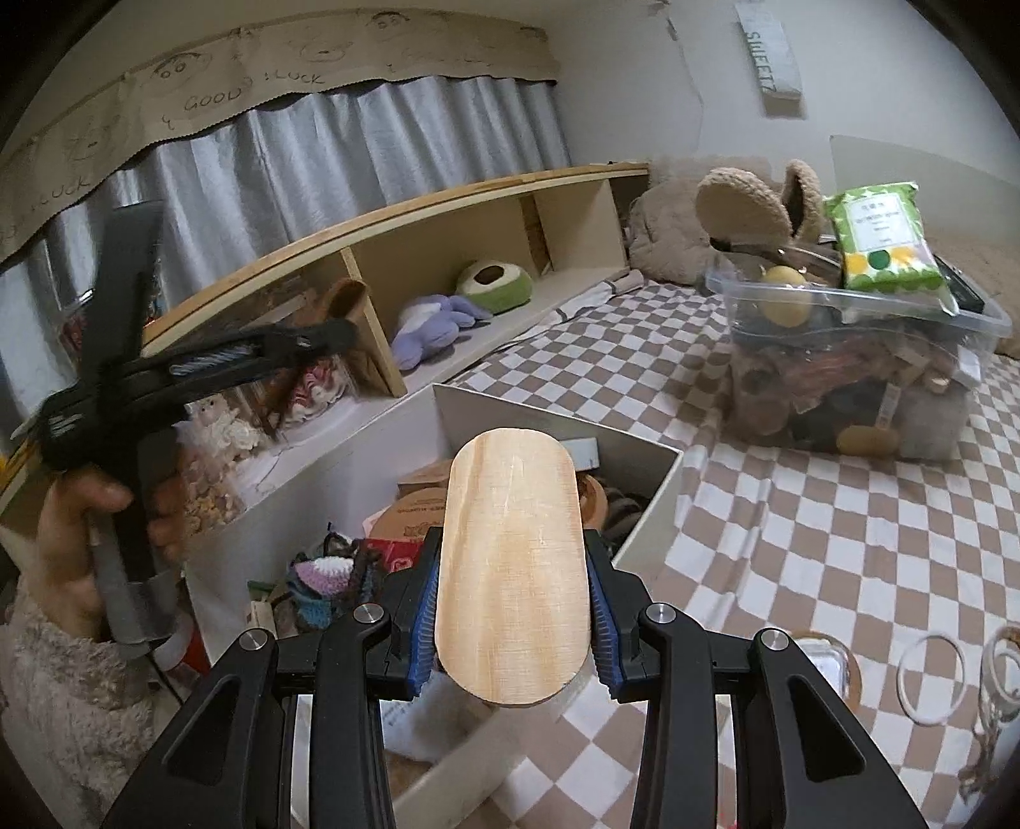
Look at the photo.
**Question:** Not the length, the width: how wide is the pale oval wooden board? Tell me briefly.
**Answer:** Maybe 0.039 meters.

